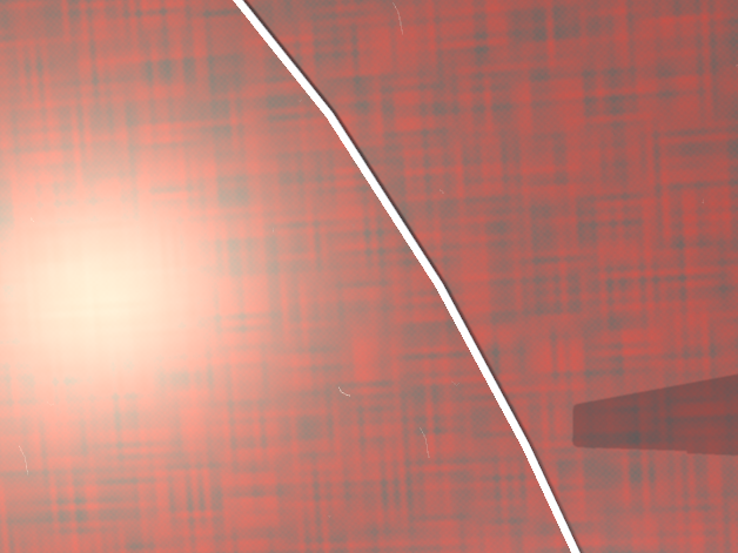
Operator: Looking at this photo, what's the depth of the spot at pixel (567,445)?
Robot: 247 millimeters
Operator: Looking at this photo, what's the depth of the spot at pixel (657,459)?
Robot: 244 millimeters
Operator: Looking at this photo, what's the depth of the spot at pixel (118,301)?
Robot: 264 millimeters
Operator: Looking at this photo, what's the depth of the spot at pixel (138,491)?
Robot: 267 millimeters
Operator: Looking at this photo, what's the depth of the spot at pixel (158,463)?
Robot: 265 millimeters
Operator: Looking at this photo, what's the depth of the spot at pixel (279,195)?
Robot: 255 millimeters
